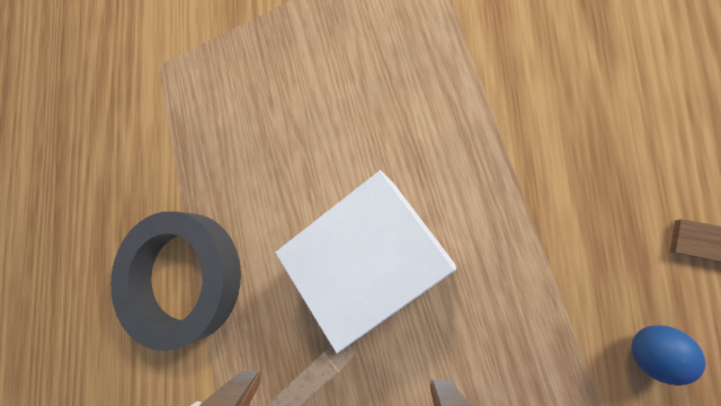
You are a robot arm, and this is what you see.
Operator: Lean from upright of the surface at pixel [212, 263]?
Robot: 90 deg
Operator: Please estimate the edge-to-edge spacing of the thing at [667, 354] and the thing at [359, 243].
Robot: 11.0 centimetres
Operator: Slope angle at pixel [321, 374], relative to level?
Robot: 0 deg
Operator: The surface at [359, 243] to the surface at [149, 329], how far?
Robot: 20.4 centimetres
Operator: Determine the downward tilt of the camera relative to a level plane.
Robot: 74 deg
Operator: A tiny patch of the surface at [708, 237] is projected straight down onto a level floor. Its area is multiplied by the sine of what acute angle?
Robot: 90 deg
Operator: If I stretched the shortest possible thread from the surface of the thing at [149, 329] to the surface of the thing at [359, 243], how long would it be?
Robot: 6.4 centimetres
